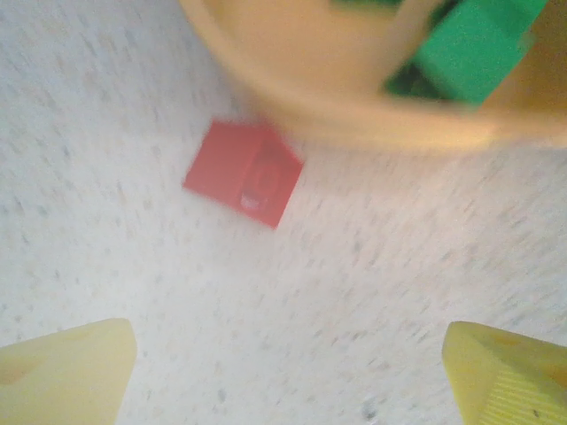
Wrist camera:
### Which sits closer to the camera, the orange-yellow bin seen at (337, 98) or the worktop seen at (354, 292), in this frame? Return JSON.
{"answer": "orange-yellow bin"}

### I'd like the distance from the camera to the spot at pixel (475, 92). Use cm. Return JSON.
{"answer_cm": 12.7}

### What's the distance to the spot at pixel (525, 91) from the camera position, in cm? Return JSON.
{"answer_cm": 15.8}

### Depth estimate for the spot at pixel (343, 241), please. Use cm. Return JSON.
{"answer_cm": 15.3}

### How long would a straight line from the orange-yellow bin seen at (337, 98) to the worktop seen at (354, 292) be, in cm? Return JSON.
{"answer_cm": 9.3}

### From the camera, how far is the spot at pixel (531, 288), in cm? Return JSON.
{"answer_cm": 16.2}

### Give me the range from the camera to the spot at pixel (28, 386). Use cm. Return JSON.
{"answer_cm": 5.9}

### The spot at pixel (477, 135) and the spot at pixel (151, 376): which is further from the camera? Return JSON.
{"answer": "spot at pixel (151, 376)"}

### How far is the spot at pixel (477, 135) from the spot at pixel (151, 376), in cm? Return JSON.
{"answer_cm": 14.6}

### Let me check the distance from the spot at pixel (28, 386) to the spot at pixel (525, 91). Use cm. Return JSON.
{"answer_cm": 20.4}

